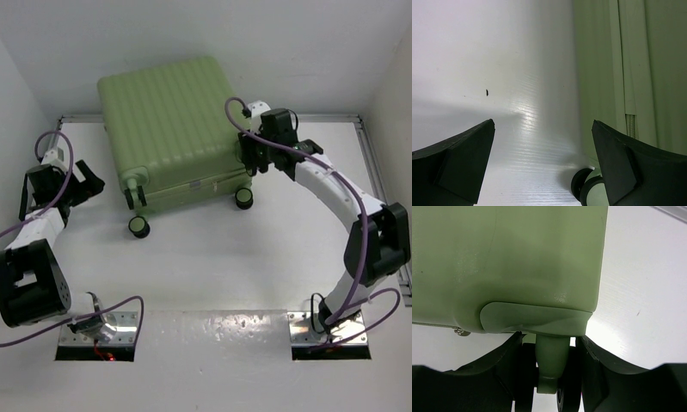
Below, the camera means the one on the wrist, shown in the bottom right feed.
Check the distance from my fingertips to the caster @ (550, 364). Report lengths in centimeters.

About 3.7 cm

